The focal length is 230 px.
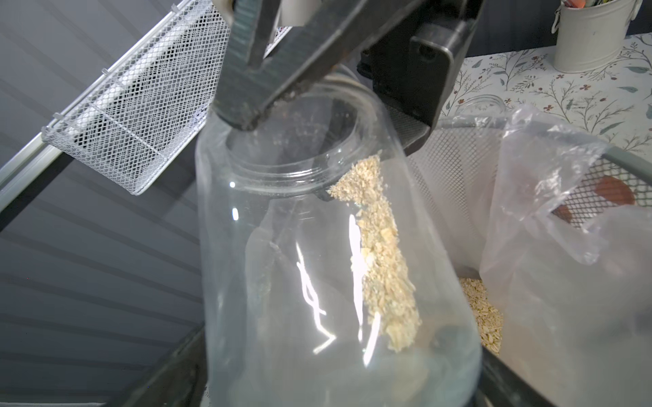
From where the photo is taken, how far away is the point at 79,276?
39.8 cm

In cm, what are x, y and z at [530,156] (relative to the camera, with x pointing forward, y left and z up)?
(14.2, -12.8, 2.7)

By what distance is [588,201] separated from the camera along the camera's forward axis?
12.4cm

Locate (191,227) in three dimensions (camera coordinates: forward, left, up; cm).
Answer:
(49.2, 28.9, -4.9)

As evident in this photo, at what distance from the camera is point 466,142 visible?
190 millimetres

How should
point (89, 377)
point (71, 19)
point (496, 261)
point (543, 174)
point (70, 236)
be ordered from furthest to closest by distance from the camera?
point (89, 377)
point (70, 236)
point (71, 19)
point (496, 261)
point (543, 174)

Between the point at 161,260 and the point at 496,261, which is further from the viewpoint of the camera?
the point at 161,260

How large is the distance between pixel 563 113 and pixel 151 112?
720 mm

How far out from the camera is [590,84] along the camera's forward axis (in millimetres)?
431

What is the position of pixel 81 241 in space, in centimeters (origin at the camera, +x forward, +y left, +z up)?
(38.7, 41.6, -6.2)

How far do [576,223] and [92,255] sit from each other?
0.620 metres

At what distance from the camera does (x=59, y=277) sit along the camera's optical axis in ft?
1.250

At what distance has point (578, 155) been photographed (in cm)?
12.7

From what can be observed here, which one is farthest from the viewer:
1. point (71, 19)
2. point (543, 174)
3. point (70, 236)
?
point (70, 236)

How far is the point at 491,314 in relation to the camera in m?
0.304

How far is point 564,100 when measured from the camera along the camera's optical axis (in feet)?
1.443

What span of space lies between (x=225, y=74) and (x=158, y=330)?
639mm

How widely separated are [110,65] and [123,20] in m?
0.068

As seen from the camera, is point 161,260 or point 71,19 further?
point 161,260

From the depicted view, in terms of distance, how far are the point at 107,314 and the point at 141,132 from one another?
34.8 centimetres

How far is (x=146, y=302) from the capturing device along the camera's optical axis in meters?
0.477

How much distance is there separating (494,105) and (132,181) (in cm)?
70.4

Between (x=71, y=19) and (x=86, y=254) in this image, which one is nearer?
(x=71, y=19)
